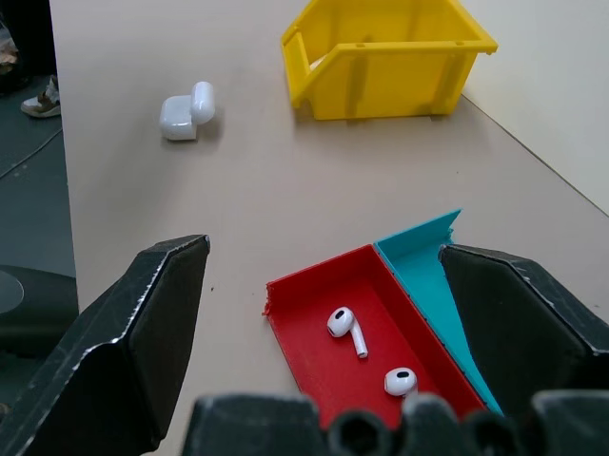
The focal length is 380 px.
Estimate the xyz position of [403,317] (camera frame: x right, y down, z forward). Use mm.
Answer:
(61, 52, 218)

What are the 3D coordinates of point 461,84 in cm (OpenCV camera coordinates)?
(15.1, -13.4, 34.6)

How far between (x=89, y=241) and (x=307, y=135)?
0.654 ft

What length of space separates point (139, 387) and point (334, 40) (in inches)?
15.81

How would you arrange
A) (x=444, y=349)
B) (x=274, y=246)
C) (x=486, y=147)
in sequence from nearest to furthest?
(x=444, y=349) → (x=274, y=246) → (x=486, y=147)

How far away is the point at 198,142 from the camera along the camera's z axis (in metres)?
0.336

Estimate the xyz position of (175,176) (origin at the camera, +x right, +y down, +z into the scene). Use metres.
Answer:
(-0.101, -0.042, 0.307)

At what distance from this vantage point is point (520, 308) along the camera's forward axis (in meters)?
0.070

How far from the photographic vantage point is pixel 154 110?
0.365 m

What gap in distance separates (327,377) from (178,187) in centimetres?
18.5

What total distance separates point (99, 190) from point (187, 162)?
0.237 ft

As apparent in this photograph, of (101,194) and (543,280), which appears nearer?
(543,280)

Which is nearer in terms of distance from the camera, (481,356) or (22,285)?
(481,356)

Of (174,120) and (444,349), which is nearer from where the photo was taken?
(444,349)

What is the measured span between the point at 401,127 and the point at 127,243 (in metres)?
0.258

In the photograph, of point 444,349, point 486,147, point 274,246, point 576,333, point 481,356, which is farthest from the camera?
point 486,147

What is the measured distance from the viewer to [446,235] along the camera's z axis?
0.880 feet

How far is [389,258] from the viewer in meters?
0.251

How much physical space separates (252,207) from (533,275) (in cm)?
23.2

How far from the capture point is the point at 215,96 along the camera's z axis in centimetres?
38.3

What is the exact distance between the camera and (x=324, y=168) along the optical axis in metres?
0.316

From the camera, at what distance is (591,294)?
24.1 centimetres

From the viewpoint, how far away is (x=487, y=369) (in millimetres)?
80
